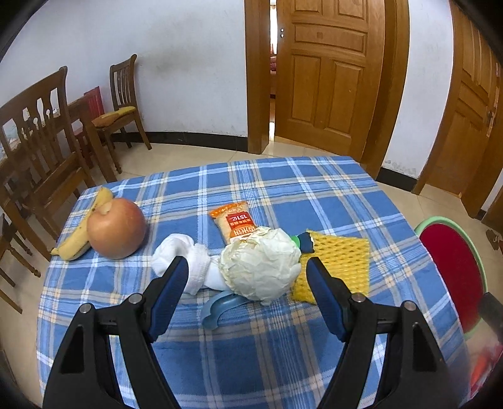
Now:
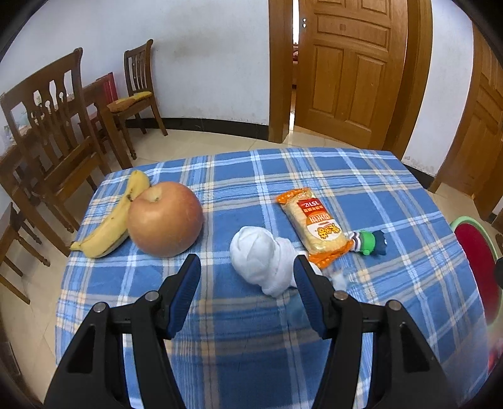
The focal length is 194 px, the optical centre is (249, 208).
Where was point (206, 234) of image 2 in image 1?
[150, 241]
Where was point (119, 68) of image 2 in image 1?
[105, 82]
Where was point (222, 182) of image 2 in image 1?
[170, 196]
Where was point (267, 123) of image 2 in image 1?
[246, 134]
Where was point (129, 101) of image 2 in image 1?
[113, 116]
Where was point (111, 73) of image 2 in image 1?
[97, 87]
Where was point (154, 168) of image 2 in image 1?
[119, 185]
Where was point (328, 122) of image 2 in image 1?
[307, 131]
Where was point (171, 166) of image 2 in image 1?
[133, 183]
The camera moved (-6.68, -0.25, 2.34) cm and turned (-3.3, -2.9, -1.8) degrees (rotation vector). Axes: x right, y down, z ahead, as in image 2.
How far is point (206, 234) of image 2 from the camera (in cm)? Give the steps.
Match in image 1: (150, 241)
Lens distortion: too large to triangulate
Estimated depth ~ 19.5 cm
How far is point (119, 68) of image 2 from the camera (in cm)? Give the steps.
Match in image 1: (105, 82)
Lens distortion: too large to triangulate
Estimated depth ~ 116.5 cm
